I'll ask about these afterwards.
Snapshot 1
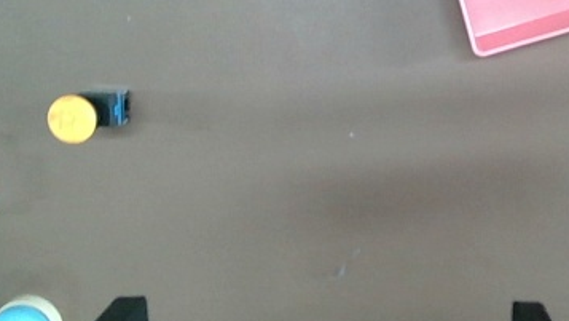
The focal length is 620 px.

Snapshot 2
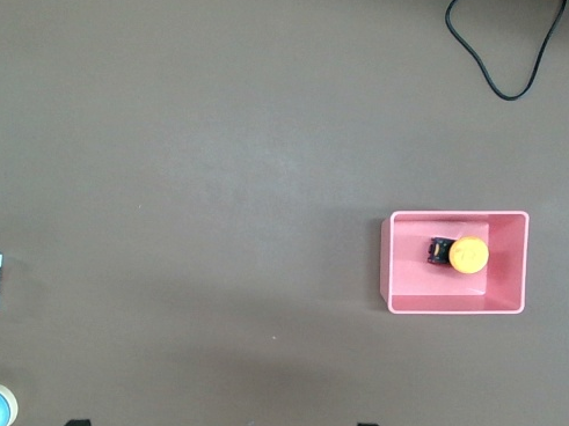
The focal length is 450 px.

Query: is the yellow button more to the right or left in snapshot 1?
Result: Left
